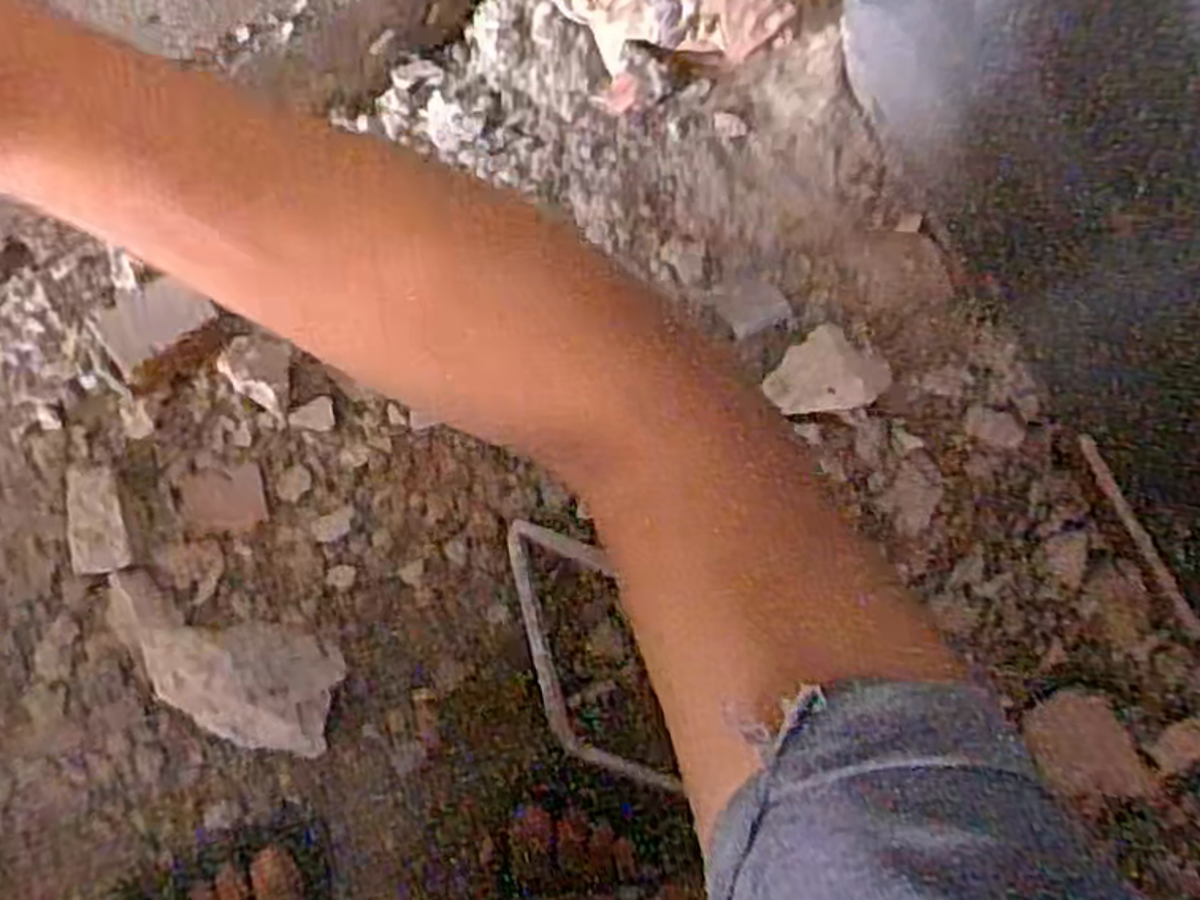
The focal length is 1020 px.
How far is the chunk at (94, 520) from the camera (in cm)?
62.7
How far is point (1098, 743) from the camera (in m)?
0.679
